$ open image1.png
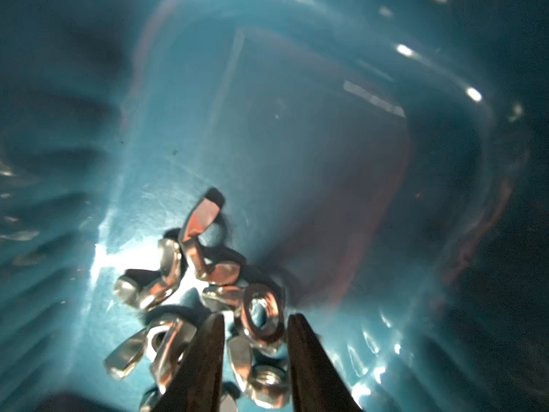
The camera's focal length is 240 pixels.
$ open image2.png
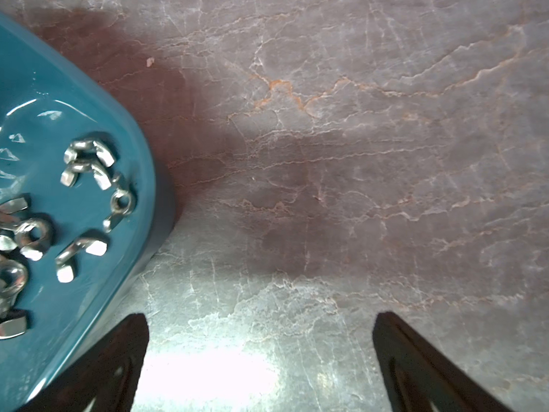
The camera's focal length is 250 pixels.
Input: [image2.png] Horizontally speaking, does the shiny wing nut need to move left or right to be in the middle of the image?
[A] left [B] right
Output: B
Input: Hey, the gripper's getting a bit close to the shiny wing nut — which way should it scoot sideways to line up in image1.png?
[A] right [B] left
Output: B
